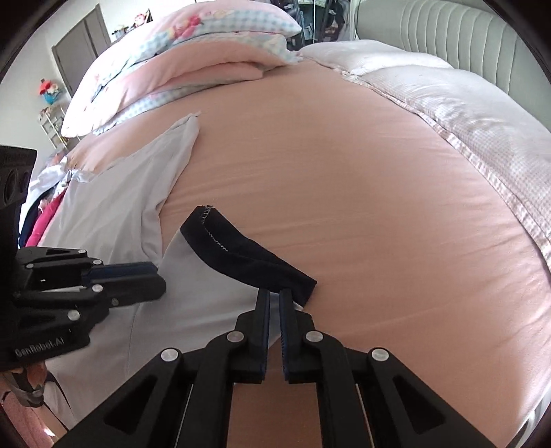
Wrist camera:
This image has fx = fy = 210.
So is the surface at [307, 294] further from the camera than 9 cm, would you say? Yes.
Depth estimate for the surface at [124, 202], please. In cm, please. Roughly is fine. Approximately 22 cm.
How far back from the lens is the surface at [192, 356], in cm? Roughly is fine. Approximately 7 cm.
